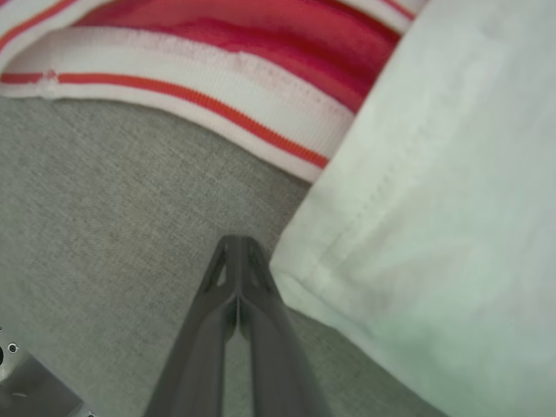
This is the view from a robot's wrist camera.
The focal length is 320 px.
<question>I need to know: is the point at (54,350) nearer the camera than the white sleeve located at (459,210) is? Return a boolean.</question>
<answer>False</answer>
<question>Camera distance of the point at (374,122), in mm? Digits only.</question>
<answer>76</answer>
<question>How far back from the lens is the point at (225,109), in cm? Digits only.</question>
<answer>8.3</answer>
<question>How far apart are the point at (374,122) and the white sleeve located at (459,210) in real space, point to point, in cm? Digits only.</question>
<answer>2.9</answer>
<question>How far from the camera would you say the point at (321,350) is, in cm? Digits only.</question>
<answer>9.7</answer>
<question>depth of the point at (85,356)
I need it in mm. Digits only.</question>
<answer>105</answer>
